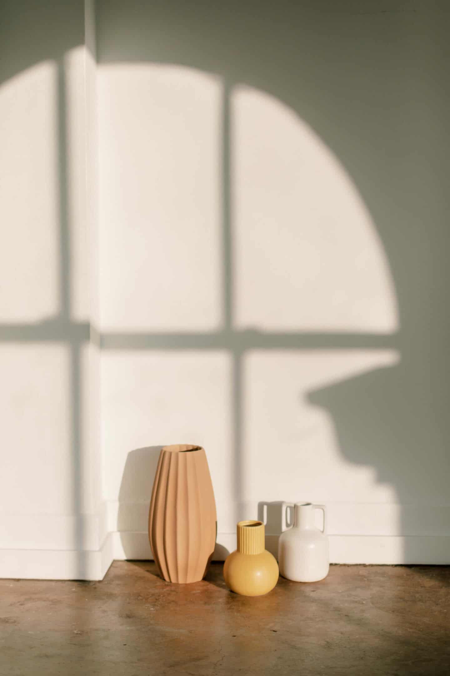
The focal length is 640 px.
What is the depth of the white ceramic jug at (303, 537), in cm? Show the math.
Endpoints: (303, 503), (303, 583)
True size ≈ 28.0 cm
Apparent size = 583 − 503 = 80 px
Depth = focal length × true size ÷ apparent size = 640 × 28.0 ÷ 80 = 224.0 cm
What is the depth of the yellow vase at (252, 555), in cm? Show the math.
Endpoints: (251, 520), (251, 597)
True size ≈ 25.5 cm
Apparent size = 597 − 520 = 77 px
Depth = focal length × true size ÷ apparent size = 640 × 25.5 ÷ 77 = 211.9 cm
